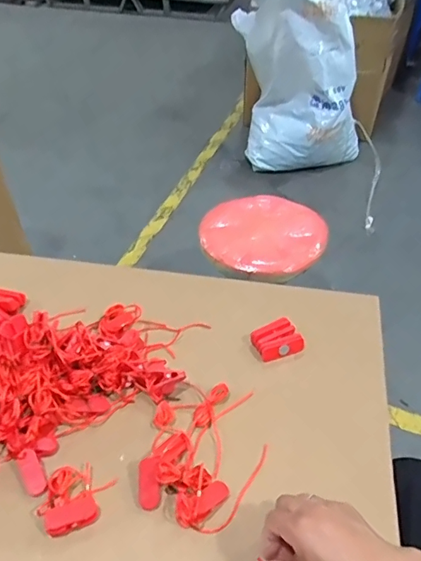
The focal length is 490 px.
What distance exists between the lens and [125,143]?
1.98m

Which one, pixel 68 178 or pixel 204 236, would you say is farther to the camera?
pixel 68 178

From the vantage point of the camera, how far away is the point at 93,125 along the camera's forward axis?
6.750ft

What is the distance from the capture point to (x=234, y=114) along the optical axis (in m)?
2.05

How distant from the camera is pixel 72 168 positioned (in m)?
1.92

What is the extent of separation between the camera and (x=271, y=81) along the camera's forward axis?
1679 mm

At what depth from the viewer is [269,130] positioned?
67.36 inches

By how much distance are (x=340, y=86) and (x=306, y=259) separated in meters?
0.84

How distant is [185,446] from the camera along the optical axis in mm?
544

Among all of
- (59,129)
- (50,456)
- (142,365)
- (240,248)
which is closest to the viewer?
(50,456)

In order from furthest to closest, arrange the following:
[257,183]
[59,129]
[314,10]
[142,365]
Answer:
[59,129]
[257,183]
[314,10]
[142,365]

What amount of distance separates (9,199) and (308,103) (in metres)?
1.01

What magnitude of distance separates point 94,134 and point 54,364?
1.62 metres

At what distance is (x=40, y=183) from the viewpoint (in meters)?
1.89

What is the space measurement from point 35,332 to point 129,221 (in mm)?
1060

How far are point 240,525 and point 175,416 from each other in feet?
0.47

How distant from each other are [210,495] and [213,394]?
125 millimetres

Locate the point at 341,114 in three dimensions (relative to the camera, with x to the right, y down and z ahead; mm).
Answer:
(436, -551, 1625)

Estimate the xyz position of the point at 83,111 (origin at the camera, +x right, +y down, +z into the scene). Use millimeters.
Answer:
(-544, -721, 2107)

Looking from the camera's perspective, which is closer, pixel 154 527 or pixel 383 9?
pixel 154 527

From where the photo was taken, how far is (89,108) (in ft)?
6.88

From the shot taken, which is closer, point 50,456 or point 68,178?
point 50,456

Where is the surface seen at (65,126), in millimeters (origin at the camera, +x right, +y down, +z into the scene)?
(-604, -643, 2064)
